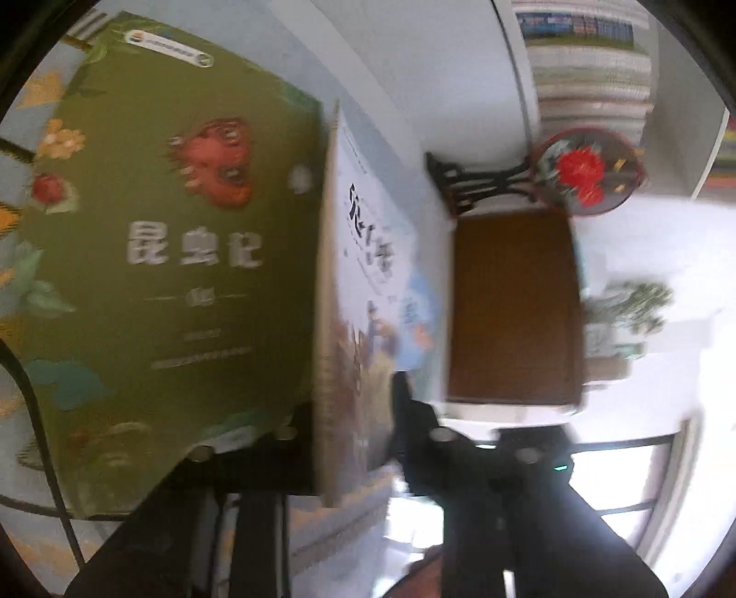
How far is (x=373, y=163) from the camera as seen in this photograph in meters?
0.24

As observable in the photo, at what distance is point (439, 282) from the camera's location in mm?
410

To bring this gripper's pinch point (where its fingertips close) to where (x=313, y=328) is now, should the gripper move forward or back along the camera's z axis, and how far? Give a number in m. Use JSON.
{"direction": "forward", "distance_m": 0.029}

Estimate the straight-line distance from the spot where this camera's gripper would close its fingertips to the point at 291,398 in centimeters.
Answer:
4.4

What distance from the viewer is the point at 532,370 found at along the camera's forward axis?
39.2 cm

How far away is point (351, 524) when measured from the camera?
0.20 m

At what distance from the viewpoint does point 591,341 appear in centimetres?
71.7

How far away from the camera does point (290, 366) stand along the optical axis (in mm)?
145

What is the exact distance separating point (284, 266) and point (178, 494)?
0.381 feet

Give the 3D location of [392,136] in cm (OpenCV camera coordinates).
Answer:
(3.1, -19.3, 27.8)

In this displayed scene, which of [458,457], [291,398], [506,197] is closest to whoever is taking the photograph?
[458,457]

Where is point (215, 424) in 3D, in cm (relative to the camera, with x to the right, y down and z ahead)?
(-6.5, 5.1, 10.3)

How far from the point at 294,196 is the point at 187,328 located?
91 mm

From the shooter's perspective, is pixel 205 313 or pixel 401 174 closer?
pixel 205 313

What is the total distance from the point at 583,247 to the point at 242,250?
2.346 ft

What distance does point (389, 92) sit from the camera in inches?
11.05

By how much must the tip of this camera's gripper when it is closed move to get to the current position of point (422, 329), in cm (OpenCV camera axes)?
(6.4, -0.9, 18.0)

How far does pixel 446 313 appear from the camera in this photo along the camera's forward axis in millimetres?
445

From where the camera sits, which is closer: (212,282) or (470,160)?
(212,282)

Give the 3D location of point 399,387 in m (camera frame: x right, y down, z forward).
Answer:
(0.013, 0.031, 0.106)

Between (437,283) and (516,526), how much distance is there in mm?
372

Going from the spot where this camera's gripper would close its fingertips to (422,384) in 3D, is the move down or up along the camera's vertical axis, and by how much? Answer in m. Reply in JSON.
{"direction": "down", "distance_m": 0.055}

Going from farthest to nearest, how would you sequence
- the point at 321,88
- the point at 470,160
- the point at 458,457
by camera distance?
the point at 470,160
the point at 321,88
the point at 458,457

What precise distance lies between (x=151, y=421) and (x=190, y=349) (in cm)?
3.4

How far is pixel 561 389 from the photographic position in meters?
0.36

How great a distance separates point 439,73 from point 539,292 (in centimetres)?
37.5

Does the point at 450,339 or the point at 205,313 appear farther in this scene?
the point at 450,339
